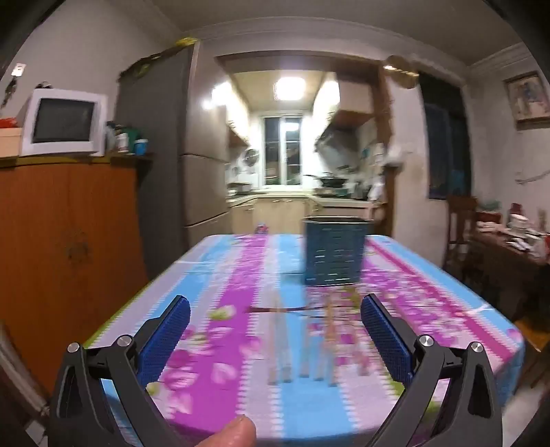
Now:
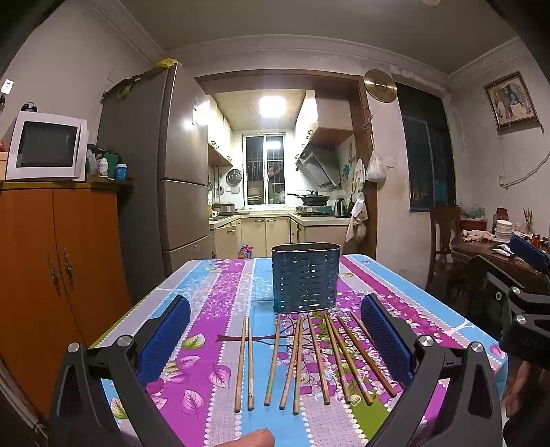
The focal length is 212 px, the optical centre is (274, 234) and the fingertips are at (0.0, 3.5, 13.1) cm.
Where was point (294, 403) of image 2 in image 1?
[329, 374]
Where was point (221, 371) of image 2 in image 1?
[252, 342]
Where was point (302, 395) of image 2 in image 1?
[338, 366]
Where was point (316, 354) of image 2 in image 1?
[349, 326]
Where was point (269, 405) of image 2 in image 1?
[304, 377]
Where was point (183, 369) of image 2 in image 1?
[213, 340]
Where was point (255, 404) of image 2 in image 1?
[290, 376]
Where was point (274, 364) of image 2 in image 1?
[307, 335]
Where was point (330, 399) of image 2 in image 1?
[366, 370]
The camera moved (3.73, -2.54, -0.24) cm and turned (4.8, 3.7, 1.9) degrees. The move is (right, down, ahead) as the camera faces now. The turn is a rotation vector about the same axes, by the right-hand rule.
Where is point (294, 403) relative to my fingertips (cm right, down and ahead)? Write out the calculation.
In image 1: (329, 374)
Lens distortion: too large to triangulate
Estimated depth ≈ 20.2 cm
Right of the camera ≈ 2.5 cm
Down from the camera ≈ 21.1 cm
From the fingertips = (right, down, depth) − fingertips = (2.5, 21.1, 20.2) − (0.0, 3.5, 13.1) = (2.5, 17.6, 7.1) cm
Between the fingers? no
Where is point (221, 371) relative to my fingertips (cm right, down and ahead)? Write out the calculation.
In image 1: (252, 342)
Lens distortion: too large to triangulate
Estimated depth ≈ 26.2 cm
Right of the camera ≈ -7.8 cm
Down from the camera ≈ 20.5 cm
From the fingertips = (right, down, depth) − fingertips = (-7.8, 20.5, 26.2) − (0.0, 3.5, 13.1) = (-7.8, 17.0, 13.1) cm
Between the fingers? no
